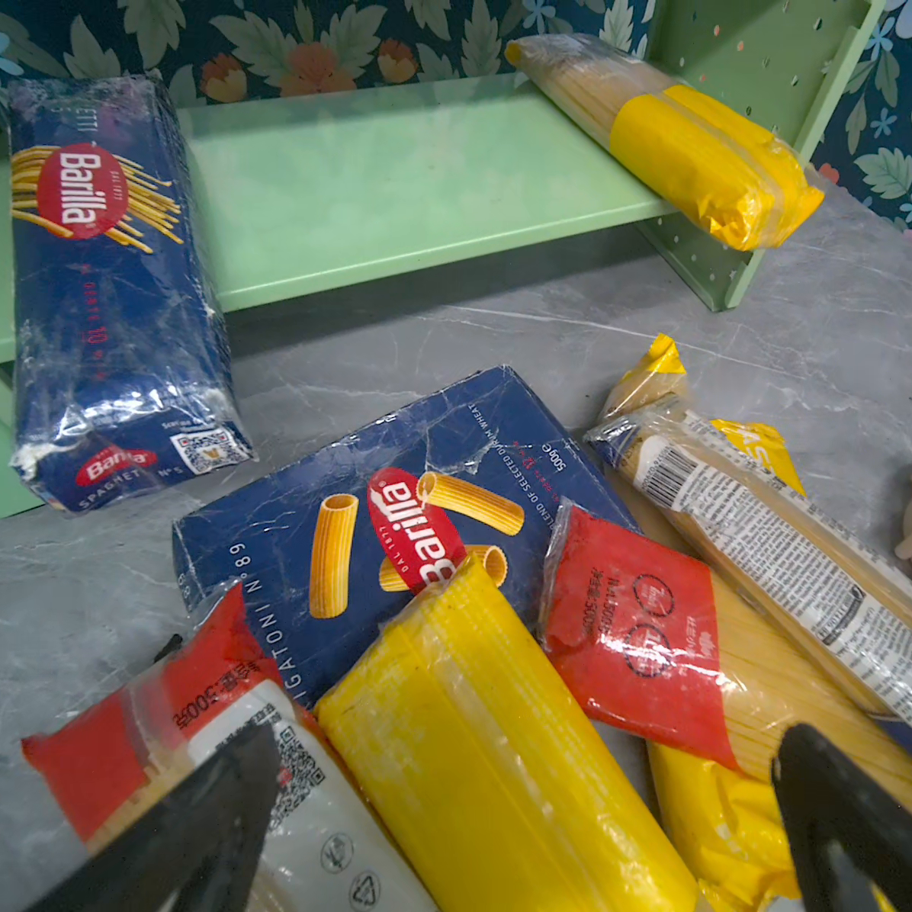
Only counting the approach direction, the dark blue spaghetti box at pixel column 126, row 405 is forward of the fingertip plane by four inches.
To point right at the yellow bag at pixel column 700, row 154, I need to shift four inches to the right and four inches up.
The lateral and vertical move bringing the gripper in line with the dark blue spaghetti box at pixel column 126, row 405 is five inches to the left and one inch up.
